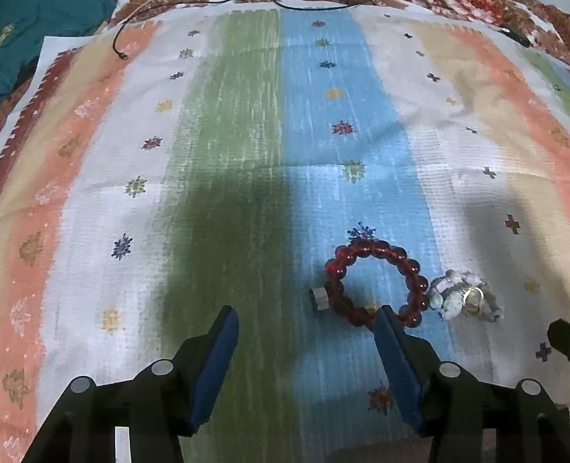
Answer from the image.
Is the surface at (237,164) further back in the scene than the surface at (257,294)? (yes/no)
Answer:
yes
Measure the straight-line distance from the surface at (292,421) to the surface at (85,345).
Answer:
16.3cm
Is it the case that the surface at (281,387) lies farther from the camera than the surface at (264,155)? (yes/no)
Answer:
no
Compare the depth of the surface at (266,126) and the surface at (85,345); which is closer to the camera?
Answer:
the surface at (85,345)
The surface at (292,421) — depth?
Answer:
15.5cm
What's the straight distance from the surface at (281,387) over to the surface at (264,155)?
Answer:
18.6cm
